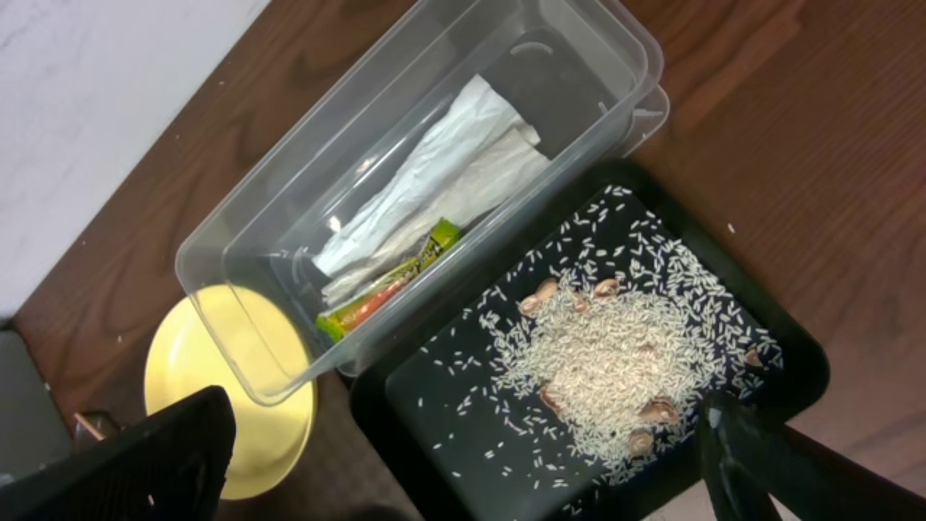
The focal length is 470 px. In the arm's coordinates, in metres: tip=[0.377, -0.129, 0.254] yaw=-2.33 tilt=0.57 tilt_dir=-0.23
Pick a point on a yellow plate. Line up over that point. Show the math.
Yellow plate: pixel (188, 368)
Where the gripper would land: (571, 327)
Gap right in the image ≈ -0.356 m
Gap up in the image ≈ -0.050 m
Image right, in the arm's axes = (cos(yaw), sin(yaw)) = (cos(-2.33), sin(-2.33)) = (-0.688, -0.725)
Image up, in the arm's axes = (-sin(yaw), cos(yaw)) = (0.725, -0.688)
Move = gap right × image right + gap up × image up = -0.356 × (-0.688, -0.725) + (-0.050) × (0.725, -0.688) = (0.209, 0.292) m
Goal = tip + move = (0.377, -0.129) + (0.209, 0.292) = (0.586, 0.163) m
Length of the move = √(0.209² + 0.292²) = 0.359 m
Lined up already (within 0.02 m)? 0.359 ≥ 0.02, so no
